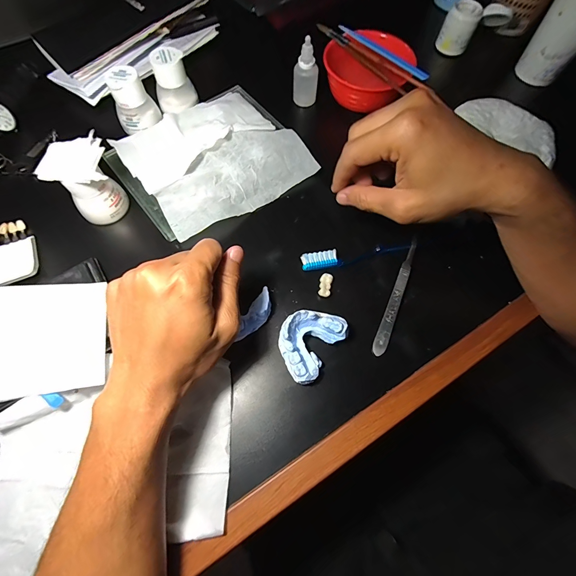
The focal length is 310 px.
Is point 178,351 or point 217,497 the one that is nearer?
point 178,351

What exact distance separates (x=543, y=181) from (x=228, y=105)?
34.3cm

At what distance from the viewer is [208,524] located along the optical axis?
234 millimetres

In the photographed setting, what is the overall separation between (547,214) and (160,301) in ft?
0.899

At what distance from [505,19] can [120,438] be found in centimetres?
64.8

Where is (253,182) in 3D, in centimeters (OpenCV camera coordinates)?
(-3.9, -12.1, 35.5)

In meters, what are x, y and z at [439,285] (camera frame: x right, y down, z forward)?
(0.163, -0.003, 0.334)

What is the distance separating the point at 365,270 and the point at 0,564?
1.235ft

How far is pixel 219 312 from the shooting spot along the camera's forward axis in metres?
0.225

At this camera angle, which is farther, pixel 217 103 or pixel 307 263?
pixel 217 103

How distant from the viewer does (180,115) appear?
375mm

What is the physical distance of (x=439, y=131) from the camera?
208mm

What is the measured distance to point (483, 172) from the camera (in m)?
0.214

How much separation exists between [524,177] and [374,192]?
0.101 m

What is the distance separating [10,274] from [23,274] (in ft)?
0.037

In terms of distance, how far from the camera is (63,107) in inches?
16.41

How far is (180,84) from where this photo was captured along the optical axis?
0.375 meters

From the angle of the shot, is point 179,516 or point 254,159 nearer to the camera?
point 179,516

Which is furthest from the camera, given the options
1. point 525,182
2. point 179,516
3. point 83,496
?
point 179,516

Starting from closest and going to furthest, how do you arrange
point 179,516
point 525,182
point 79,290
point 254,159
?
point 525,182, point 179,516, point 79,290, point 254,159

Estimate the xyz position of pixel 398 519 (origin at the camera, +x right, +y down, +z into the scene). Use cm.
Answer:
(14.1, 29.5, 39.5)

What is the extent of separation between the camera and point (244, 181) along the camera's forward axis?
352 millimetres

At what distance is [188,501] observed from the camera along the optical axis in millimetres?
244
